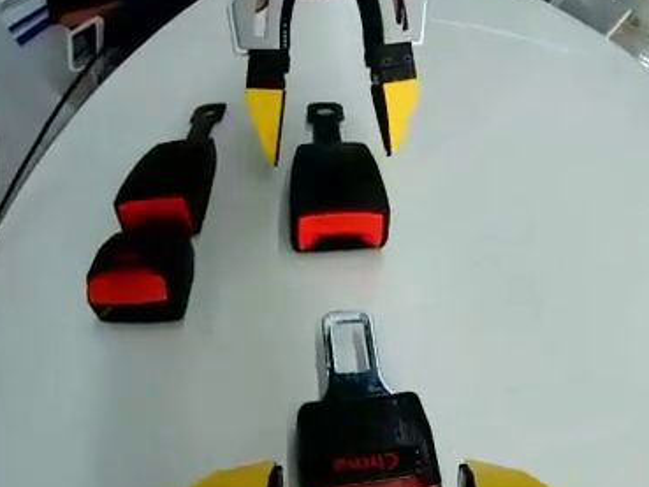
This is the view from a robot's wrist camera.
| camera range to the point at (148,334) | 170 mm. |
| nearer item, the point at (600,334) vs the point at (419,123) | The point at (600,334). |
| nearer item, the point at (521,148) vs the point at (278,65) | The point at (278,65). |
